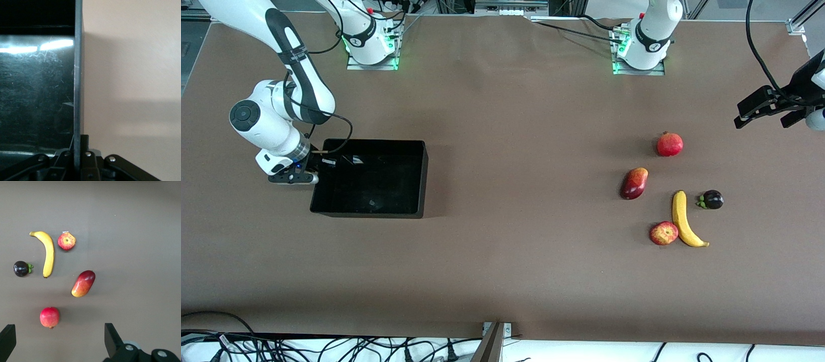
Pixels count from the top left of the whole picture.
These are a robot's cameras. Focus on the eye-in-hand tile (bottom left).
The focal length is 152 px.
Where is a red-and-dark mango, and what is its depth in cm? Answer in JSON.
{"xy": [84, 283], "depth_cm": 57.9}
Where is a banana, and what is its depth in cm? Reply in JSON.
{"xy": [47, 252], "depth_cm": 59.1}
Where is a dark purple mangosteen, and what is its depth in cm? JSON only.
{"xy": [21, 268], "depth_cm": 57.3}
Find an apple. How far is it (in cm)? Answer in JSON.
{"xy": [66, 241], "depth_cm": 56.4}
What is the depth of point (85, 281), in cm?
57.9
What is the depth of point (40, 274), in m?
0.628
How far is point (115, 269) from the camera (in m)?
0.631
